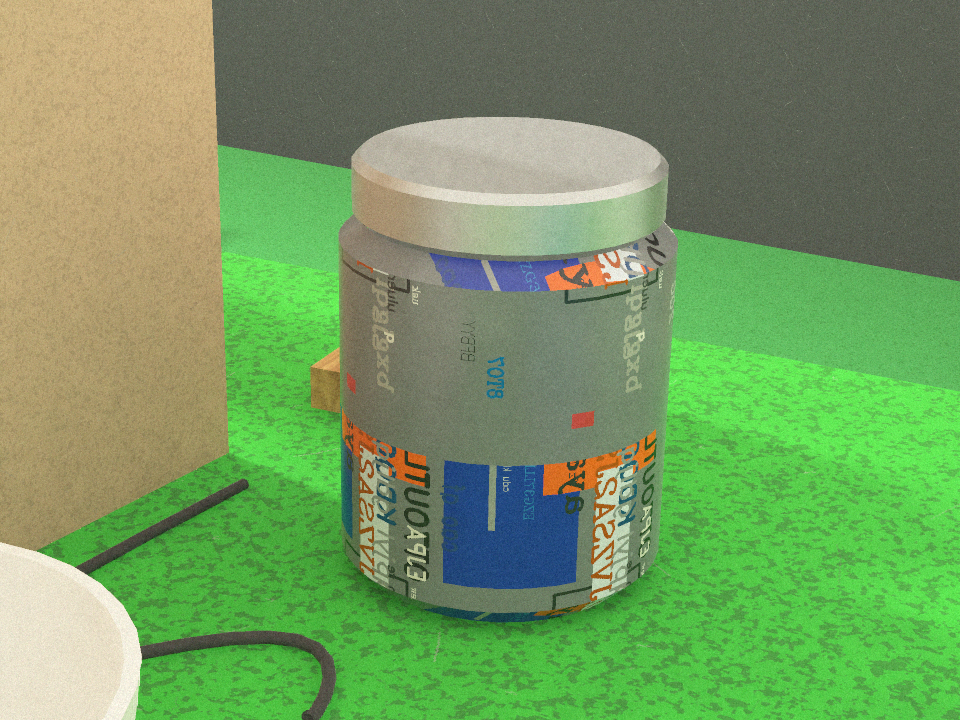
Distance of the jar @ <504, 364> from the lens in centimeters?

around 37.4 cm

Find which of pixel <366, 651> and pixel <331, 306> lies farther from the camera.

pixel <331, 306>

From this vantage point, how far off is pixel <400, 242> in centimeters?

around 37.7 cm

